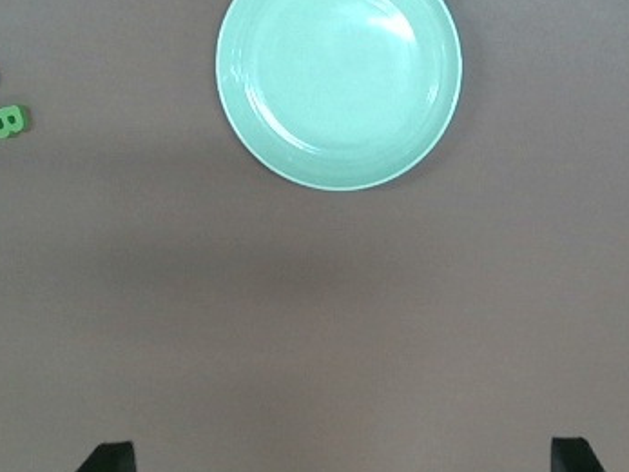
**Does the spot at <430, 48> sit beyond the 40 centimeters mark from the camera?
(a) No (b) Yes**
b

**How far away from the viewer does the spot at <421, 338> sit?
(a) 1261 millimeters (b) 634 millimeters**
b

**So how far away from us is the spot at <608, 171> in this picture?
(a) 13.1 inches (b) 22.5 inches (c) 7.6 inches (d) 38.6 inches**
b

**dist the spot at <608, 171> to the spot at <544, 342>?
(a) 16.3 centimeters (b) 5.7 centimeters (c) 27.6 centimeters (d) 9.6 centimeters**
a

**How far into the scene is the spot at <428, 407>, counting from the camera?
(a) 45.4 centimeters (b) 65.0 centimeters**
b

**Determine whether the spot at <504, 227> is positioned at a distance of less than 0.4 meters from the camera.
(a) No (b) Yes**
a

